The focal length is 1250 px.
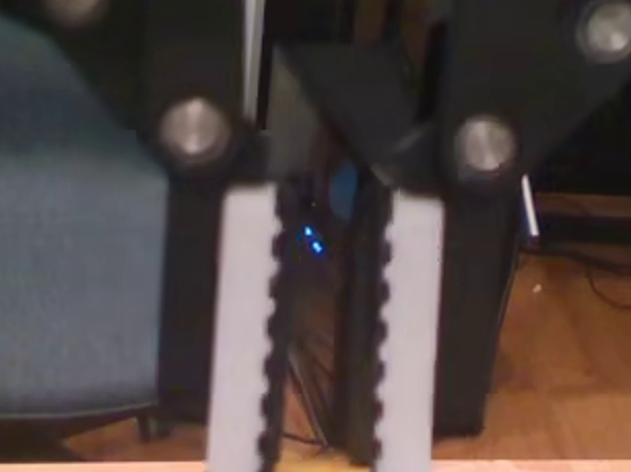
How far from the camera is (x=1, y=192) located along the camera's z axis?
4.812ft

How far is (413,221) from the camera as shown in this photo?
0.141 meters

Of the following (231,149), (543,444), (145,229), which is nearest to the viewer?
(231,149)

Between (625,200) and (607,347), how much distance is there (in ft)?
1.589

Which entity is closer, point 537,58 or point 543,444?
point 537,58

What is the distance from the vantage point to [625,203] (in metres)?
2.527

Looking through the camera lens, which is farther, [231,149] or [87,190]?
[87,190]

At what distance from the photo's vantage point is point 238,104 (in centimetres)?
13.8

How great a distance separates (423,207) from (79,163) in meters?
1.422

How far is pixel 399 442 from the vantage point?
14.0cm

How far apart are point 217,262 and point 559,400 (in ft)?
6.275

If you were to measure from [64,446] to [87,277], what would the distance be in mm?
258

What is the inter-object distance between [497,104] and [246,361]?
0.131ft

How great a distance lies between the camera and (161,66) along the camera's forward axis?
13.6 centimetres

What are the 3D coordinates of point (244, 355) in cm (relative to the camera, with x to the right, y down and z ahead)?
(-0.8, 1.3, 14.0)

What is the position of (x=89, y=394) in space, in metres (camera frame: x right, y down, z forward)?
(-0.213, 0.150, 1.184)

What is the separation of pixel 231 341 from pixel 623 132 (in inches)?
95.00

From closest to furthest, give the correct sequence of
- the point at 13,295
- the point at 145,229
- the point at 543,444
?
the point at 13,295 < the point at 145,229 < the point at 543,444

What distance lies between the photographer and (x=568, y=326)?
2185 millimetres

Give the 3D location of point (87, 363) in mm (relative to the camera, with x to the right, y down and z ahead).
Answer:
(-218, 123, 1205)

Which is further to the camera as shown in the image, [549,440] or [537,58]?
[549,440]

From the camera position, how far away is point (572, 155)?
8.173 feet

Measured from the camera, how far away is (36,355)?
1.213 meters
